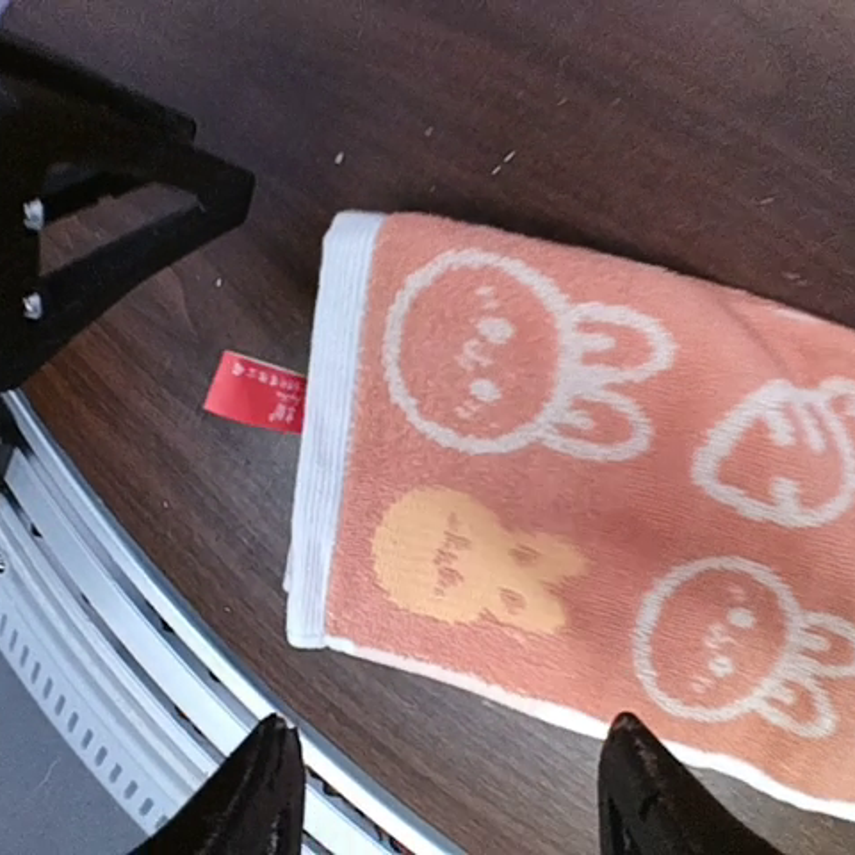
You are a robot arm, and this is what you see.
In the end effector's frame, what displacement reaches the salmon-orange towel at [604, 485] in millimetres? 39 millimetres to the right; 15 millimetres up; 65 millimetres forward
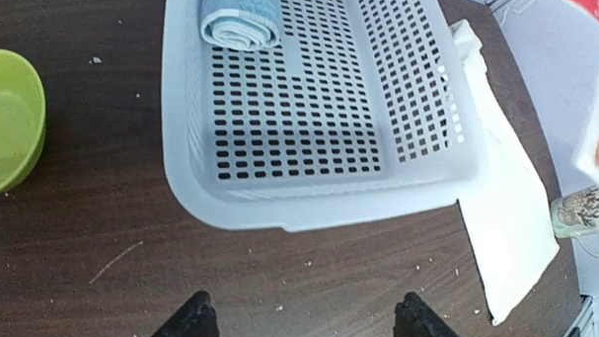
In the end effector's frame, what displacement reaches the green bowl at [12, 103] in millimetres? 240 millimetres to the left; 31 millimetres up; 128 millimetres forward
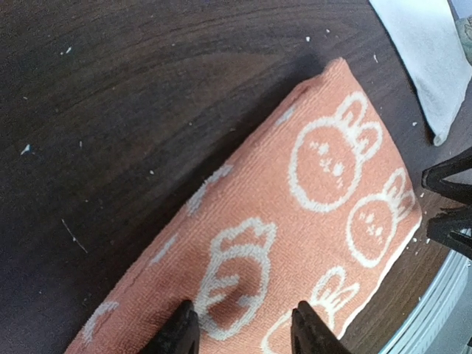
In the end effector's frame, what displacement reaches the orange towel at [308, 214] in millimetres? 31 millimetres to the right; 25 millimetres up; 38 millimetres forward
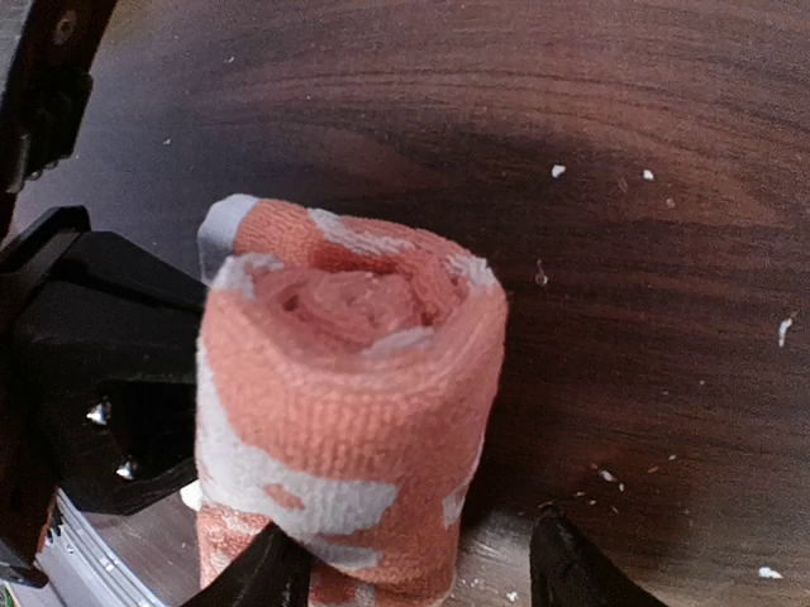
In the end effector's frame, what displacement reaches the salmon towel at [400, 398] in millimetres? 3 millimetres to the left; 51 millimetres up; 15 millimetres back
